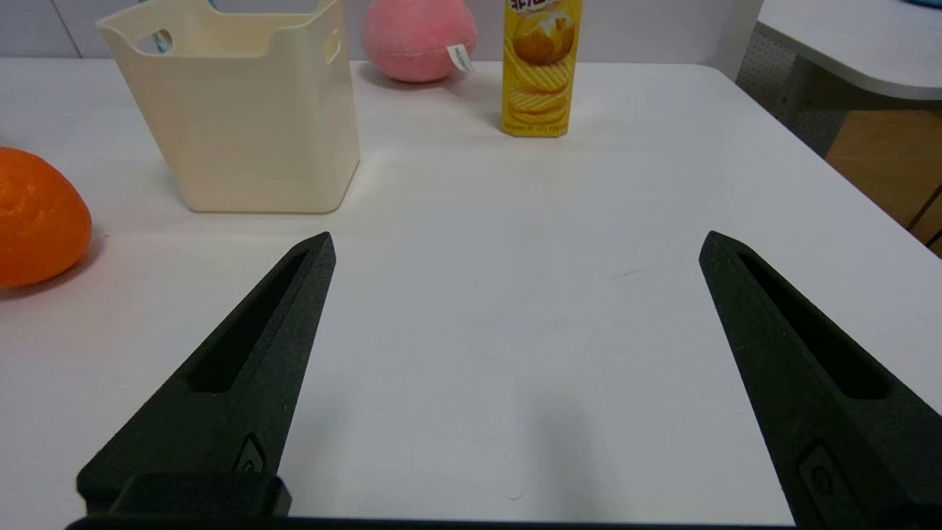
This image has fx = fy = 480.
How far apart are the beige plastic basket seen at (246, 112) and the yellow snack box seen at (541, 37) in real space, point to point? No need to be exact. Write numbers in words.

Twenty-three centimetres.

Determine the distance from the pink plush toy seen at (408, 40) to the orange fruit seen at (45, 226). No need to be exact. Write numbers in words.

Thirty-four centimetres.

